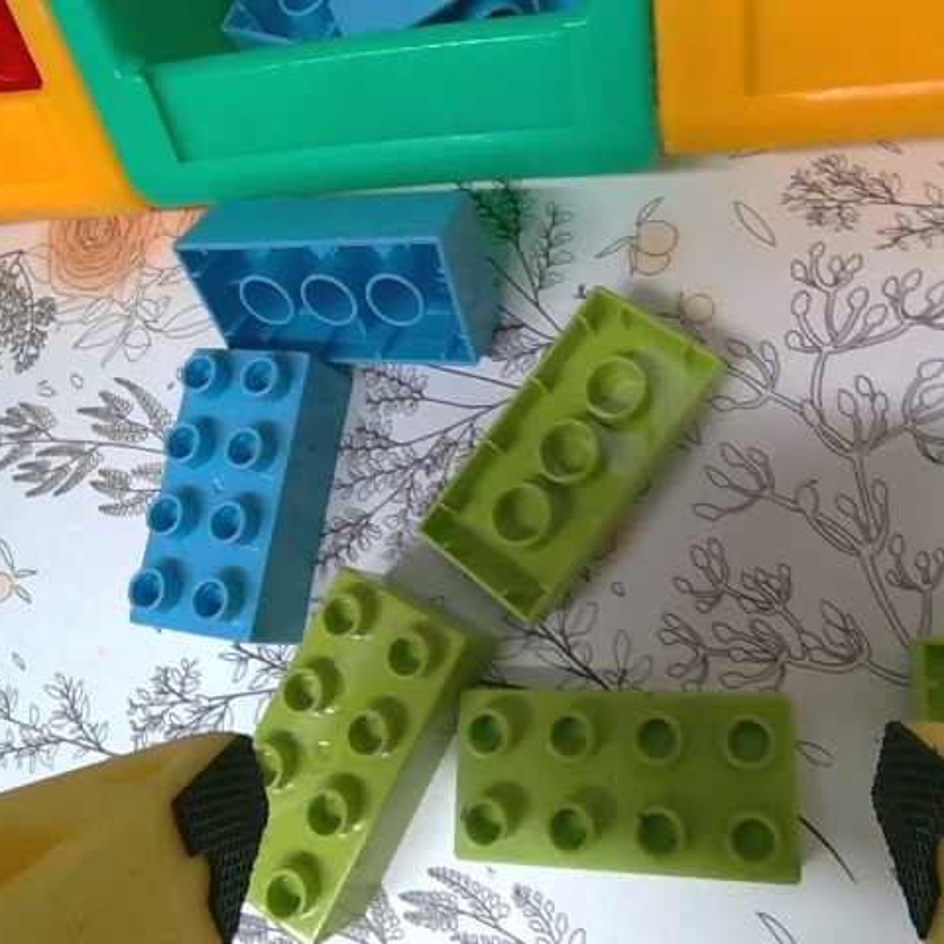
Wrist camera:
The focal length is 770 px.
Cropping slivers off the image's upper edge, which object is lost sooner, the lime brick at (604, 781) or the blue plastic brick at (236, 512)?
The blue plastic brick.
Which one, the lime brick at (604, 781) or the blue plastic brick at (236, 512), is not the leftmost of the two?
The lime brick.
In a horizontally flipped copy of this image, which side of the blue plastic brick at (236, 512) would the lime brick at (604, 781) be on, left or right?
Left.
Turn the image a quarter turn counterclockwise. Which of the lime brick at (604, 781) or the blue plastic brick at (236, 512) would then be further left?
The blue plastic brick.
